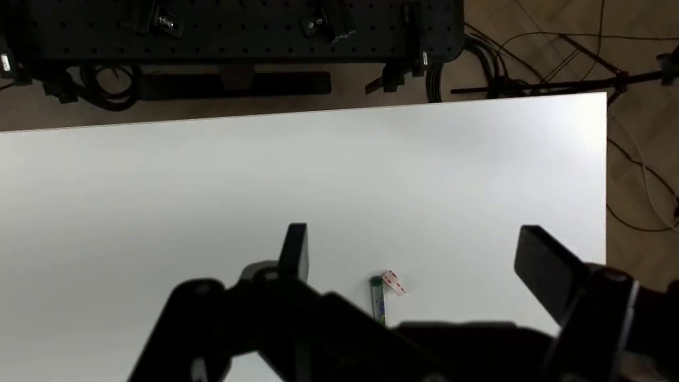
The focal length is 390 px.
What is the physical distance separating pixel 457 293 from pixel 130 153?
0.580m

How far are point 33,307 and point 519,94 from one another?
1.526 metres

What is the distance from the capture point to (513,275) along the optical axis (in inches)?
28.56

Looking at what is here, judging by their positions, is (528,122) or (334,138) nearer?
(334,138)

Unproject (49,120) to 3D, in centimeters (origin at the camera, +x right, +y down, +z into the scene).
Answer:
(-89.3, -22.1, 118.9)

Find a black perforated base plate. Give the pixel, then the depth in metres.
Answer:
[264,31], 0.530 metres

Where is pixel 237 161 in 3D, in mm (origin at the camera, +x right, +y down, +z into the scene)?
(-158, -48, 589)

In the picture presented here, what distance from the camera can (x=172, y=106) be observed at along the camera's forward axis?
4.116 feet

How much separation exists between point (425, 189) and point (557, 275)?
21.24 inches

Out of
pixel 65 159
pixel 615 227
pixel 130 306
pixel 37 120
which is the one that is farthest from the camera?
pixel 615 227

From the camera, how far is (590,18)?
5.163 ft

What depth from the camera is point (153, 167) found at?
563 mm

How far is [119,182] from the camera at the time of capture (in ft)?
1.817

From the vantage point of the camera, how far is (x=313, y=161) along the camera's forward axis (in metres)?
0.615

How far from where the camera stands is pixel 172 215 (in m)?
0.575

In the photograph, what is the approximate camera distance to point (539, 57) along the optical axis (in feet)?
5.039

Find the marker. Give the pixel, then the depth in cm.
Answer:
[378,300], 64.7 cm

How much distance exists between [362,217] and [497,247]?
0.871 ft

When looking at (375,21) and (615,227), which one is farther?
(615,227)
